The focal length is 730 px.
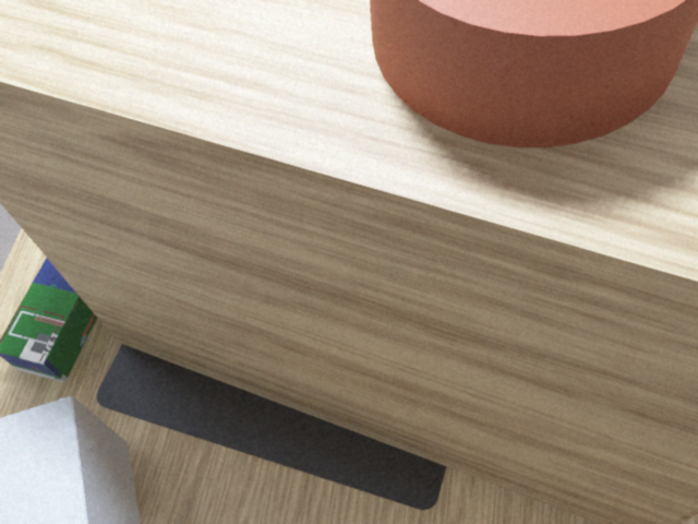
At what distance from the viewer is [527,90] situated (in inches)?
8.54

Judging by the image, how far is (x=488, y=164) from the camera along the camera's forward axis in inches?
9.35

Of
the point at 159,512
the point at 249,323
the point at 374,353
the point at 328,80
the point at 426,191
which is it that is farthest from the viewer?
the point at 159,512

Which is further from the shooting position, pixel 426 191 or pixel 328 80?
pixel 328 80

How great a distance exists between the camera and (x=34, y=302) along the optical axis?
52.8 centimetres

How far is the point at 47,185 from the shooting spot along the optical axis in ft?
1.119

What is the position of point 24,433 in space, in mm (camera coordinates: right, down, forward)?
(-185, 98, 414)

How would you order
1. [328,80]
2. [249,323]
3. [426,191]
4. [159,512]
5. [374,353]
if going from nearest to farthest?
[426,191] → [328,80] → [374,353] → [249,323] → [159,512]

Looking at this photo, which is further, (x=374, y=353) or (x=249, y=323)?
(x=249, y=323)

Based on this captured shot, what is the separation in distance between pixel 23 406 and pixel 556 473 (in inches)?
14.68

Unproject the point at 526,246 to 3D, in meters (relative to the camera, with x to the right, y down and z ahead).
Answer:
(0.056, -0.005, 0.230)

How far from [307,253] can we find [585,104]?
124 millimetres

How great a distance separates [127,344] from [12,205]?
0.182 meters

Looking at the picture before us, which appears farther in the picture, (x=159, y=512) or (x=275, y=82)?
(x=159, y=512)

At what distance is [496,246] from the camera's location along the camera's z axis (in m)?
0.237

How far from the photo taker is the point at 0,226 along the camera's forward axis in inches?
40.78

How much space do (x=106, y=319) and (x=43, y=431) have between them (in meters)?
0.106

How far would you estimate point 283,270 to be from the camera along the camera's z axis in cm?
31.8

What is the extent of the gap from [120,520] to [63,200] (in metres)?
0.208

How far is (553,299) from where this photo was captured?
25.1cm

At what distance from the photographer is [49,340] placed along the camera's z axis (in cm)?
51.2

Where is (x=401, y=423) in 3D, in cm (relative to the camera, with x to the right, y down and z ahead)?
(3.2, 9.7, 44.0)

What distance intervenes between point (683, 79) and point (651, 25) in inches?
2.24
